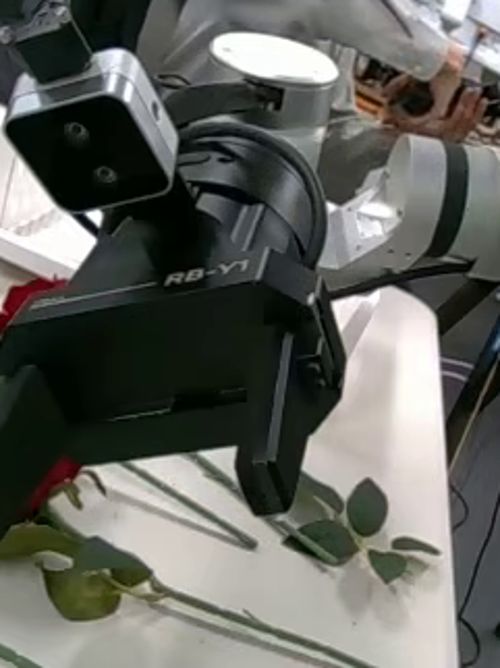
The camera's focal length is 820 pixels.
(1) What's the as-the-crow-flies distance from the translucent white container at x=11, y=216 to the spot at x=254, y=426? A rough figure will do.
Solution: 61 centimeters.
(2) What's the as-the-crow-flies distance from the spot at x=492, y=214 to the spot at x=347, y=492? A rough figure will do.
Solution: 30 centimeters.
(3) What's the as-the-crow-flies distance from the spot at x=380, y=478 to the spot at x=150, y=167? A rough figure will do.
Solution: 47 centimeters.
